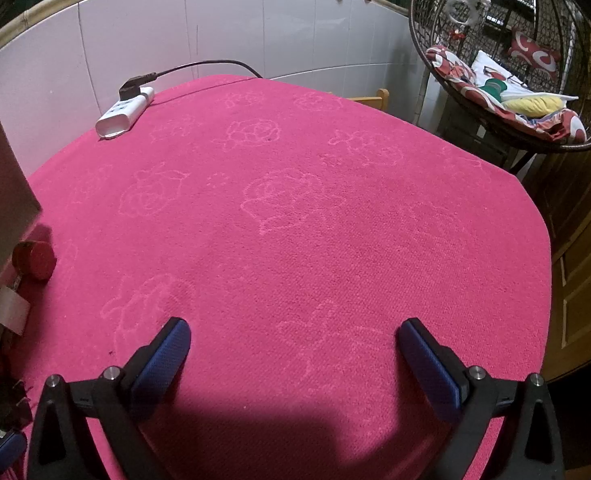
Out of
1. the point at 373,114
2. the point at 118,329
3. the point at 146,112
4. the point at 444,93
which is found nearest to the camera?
the point at 118,329

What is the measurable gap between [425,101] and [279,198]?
75.67 inches

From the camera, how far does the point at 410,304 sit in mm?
119

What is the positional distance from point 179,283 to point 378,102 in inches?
30.49

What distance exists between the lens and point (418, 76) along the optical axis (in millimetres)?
1291

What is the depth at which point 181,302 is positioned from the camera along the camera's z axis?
0.388 feet

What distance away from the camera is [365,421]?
0.276ft

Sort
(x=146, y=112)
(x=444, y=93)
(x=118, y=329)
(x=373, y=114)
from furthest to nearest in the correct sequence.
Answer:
(x=444, y=93), (x=146, y=112), (x=373, y=114), (x=118, y=329)

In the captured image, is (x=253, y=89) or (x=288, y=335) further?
(x=253, y=89)

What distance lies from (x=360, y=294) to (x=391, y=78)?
1.349 meters

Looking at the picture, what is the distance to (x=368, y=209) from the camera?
6.30 inches

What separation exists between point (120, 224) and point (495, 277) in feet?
0.884

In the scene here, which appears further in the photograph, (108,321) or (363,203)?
(363,203)

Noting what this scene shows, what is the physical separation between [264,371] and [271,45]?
64.6 centimetres

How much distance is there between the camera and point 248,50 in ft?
1.426

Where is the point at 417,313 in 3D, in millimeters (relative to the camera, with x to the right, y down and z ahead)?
(64, 38, 115)

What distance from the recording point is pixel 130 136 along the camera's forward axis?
241 mm

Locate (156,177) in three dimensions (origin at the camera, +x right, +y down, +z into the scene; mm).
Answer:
(-118, -54, 184)

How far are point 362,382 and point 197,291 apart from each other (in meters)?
0.094

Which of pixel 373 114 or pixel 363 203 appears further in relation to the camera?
pixel 373 114

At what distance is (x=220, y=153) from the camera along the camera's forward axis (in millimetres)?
203

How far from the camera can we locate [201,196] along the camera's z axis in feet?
0.553

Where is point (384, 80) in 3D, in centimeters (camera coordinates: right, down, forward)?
(43.6, -78.6, 98.1)
